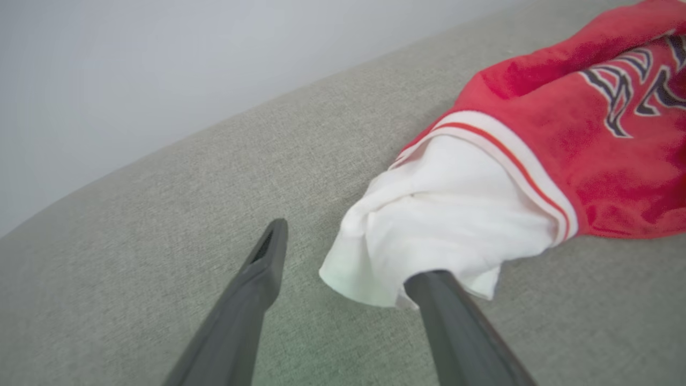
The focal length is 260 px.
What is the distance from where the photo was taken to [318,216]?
7.98 inches

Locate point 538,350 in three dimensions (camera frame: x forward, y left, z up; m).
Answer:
(0.135, -0.104, -0.086)

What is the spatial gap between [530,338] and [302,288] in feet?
0.442

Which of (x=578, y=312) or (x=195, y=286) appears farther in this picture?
(x=195, y=286)

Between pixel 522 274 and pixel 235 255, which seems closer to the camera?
pixel 522 274

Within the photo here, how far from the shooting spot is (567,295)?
0.145m

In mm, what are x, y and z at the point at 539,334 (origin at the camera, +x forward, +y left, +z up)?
(138, -106, -79)

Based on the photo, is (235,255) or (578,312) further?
(235,255)

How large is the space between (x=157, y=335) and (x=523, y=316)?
23.8cm

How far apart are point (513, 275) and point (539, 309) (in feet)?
0.069

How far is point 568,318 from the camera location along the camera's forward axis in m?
0.139

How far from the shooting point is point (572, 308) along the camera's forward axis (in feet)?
0.462

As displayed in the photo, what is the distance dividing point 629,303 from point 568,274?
3.2cm

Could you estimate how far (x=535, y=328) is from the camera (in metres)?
0.140

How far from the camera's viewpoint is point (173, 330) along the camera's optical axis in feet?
0.605

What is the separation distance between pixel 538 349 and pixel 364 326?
0.305 feet

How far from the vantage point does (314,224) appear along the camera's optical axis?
200 mm

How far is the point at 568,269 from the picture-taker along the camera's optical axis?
0.151m

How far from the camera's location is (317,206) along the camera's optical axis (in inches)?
8.13

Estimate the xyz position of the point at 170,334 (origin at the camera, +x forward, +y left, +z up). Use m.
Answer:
(0.183, 0.120, -0.104)
